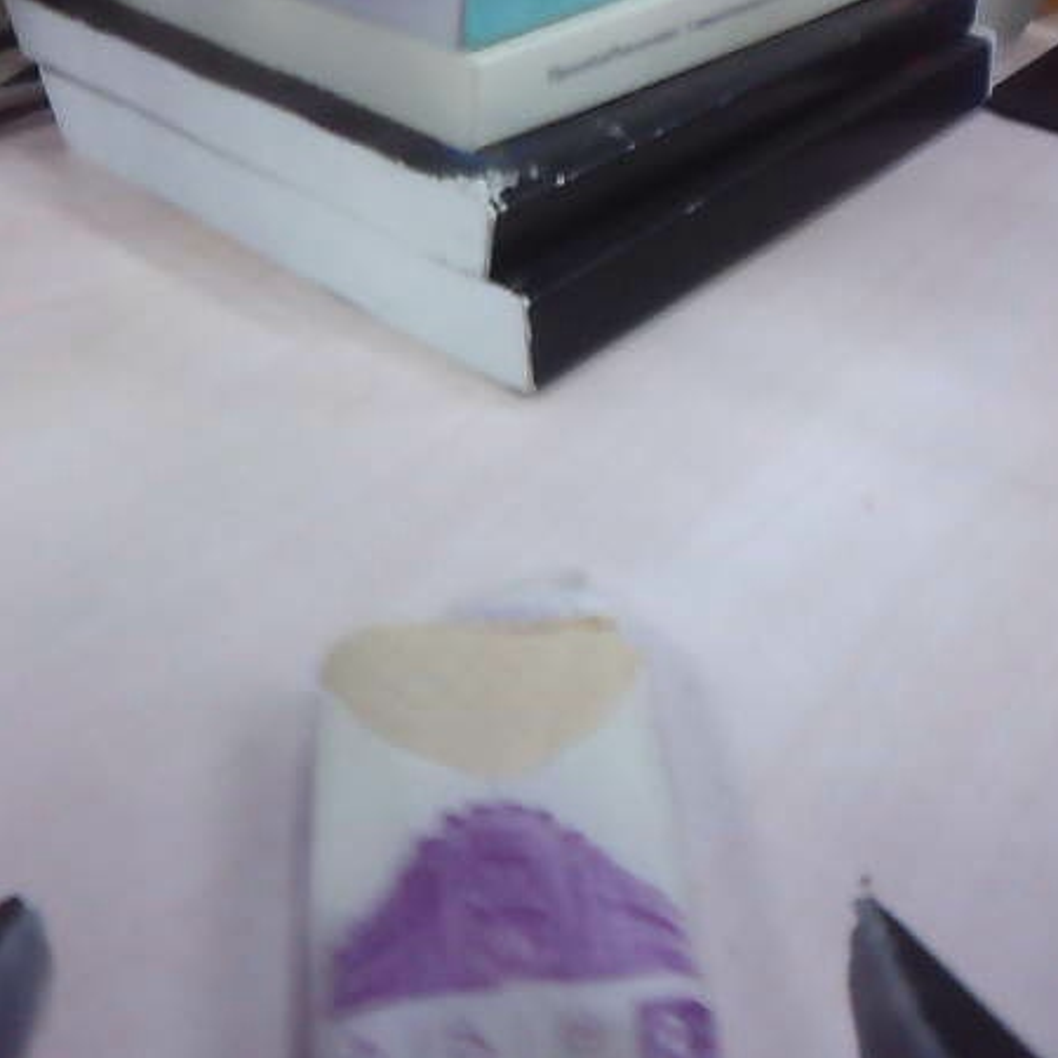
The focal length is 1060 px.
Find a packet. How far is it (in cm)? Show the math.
Pixel: (506, 871)
Opposite edges: (309, 838), (680, 838)
Size in the image = 680 - 309 = 371 px
Physical size: about 5.2 cm
Depth = focal length * physical size / size in the image = 1060 * 5.2 / 371 = 14.9 cm
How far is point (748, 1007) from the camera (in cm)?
15.8
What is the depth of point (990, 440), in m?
0.267
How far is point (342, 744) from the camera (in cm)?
15.8
